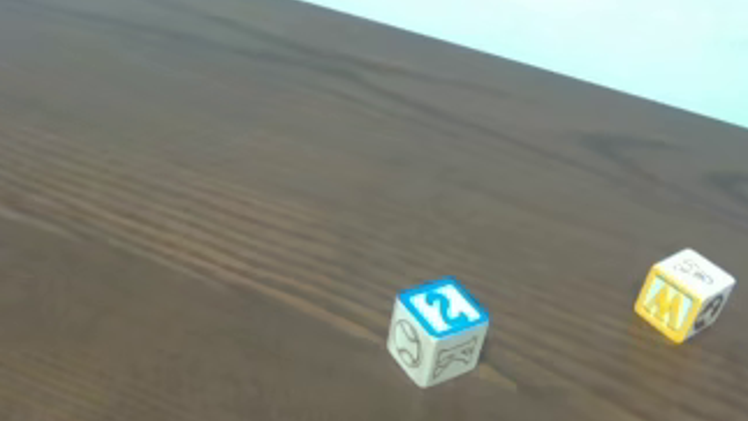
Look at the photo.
Q: Wider than 3 cm? I mean the block @ <438, 322>.
A: yep
